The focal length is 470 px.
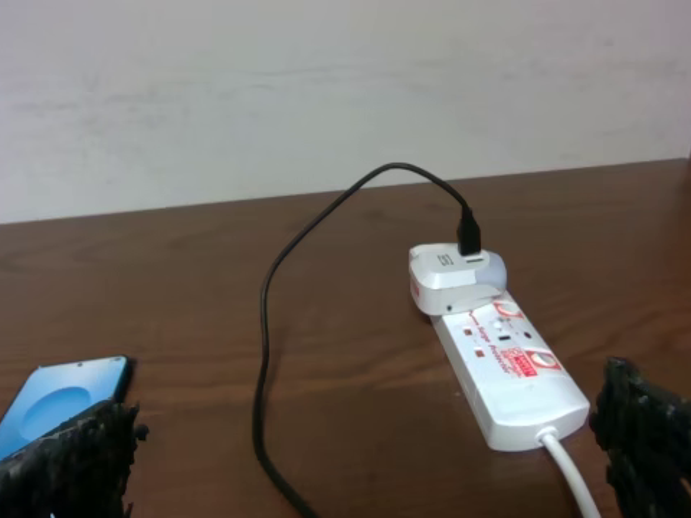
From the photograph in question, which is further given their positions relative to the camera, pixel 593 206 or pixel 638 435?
pixel 593 206

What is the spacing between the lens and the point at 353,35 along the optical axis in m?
0.535

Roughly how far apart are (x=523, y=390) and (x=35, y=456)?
10.43 inches

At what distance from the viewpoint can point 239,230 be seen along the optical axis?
527mm

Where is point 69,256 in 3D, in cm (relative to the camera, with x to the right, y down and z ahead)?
(-29.2, -0.2, 49.2)

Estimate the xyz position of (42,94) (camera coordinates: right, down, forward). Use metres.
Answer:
(-0.347, -0.189, 0.529)

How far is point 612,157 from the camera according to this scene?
64.4cm

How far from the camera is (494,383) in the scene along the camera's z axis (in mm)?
288

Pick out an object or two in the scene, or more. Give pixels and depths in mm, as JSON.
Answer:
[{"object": "white adapter", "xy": [454, 274], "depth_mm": 339}]

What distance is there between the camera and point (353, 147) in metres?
0.601

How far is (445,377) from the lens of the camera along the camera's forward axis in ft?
1.066

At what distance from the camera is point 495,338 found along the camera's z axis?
323 millimetres

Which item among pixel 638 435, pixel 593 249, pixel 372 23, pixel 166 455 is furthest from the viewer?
pixel 372 23

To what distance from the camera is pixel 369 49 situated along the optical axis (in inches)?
21.45

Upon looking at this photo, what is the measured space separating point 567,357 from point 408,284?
0.476 feet

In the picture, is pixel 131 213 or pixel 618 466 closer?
pixel 618 466

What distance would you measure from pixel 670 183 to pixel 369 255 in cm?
42.3

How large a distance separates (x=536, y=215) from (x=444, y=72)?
20.5cm
